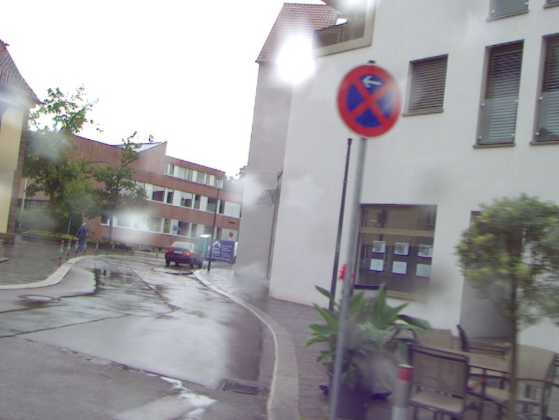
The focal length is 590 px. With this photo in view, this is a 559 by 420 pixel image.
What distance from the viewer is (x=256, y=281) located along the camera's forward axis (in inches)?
1017

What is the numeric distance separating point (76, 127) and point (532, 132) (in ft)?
112

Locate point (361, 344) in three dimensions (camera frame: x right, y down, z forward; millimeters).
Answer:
(732, 1162, 5251)

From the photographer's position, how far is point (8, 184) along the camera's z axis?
28912 millimetres

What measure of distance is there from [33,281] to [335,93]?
11043 mm

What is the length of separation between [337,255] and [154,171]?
2163 inches

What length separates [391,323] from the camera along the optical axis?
214 inches

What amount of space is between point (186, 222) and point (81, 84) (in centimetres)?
2851

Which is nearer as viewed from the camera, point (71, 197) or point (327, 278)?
point (327, 278)

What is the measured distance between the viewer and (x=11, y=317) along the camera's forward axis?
8644mm

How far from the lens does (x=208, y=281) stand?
2280 cm

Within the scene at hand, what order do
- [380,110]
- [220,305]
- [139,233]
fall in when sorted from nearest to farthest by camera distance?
[380,110], [220,305], [139,233]

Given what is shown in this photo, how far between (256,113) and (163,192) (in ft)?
116

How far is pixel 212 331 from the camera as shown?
973 centimetres

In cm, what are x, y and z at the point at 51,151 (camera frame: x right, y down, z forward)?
(-1440, -353, 3738)

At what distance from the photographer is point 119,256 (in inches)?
1448

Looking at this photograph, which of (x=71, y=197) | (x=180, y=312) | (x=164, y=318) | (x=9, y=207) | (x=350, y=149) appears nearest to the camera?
(x=164, y=318)

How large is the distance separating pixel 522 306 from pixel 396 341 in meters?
1.90

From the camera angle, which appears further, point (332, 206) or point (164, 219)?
point (164, 219)

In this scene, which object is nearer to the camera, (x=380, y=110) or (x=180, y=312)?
(x=380, y=110)

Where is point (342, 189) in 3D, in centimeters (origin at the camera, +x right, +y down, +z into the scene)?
(174, -52, 1666)

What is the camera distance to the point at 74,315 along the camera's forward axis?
31.0 ft

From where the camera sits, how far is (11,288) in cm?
1181
